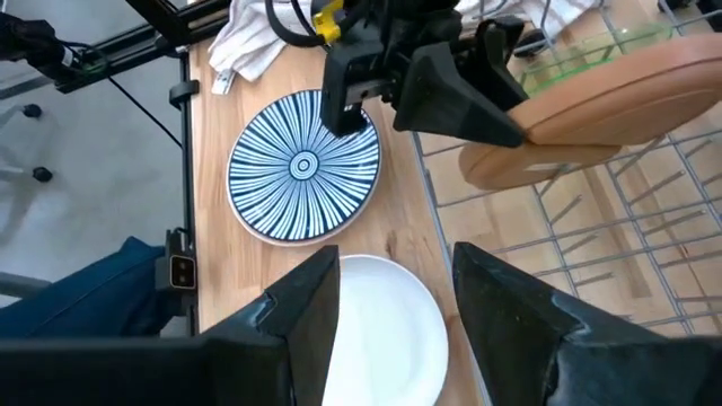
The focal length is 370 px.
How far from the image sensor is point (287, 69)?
0.59 metres

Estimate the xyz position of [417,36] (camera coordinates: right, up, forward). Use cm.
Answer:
(3.6, 10.9, 23.8)

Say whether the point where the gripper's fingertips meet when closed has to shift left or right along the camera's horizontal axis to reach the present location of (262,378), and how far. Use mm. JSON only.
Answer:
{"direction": "left", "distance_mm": 25}

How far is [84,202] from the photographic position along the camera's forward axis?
1.65 metres

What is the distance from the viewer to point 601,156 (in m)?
0.24

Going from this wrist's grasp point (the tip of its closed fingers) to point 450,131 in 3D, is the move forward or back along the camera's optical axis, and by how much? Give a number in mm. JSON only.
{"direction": "forward", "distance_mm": 127}

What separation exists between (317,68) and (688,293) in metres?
0.54

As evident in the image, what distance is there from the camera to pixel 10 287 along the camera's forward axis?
2.972 ft

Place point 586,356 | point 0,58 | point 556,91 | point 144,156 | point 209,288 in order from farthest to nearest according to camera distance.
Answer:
point 144,156 > point 0,58 > point 209,288 > point 556,91 > point 586,356

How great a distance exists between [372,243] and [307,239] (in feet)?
0.27

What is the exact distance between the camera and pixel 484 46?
0.25 m

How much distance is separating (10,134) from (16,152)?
0.14 m

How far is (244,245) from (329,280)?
45.0cm

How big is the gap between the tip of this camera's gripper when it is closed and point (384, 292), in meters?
0.34

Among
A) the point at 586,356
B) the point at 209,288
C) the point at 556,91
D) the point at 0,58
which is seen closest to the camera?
the point at 586,356

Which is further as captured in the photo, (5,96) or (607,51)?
(5,96)

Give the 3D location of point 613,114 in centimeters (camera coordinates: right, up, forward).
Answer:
(13.5, 4.8, 19.5)

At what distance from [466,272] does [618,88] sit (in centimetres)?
16.3

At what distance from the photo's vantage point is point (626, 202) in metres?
0.40

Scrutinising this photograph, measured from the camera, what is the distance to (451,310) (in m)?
0.42

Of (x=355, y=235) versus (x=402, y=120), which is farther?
(x=355, y=235)

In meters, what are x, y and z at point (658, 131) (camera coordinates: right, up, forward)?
(0.181, 0.044, 0.221)

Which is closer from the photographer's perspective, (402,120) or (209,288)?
(402,120)

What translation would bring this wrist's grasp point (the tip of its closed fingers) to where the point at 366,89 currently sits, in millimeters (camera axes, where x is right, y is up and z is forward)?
(-8, 89, 116)

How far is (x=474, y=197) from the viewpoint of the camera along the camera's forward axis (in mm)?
450

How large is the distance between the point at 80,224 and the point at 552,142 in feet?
6.41

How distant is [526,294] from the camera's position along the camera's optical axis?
72 millimetres
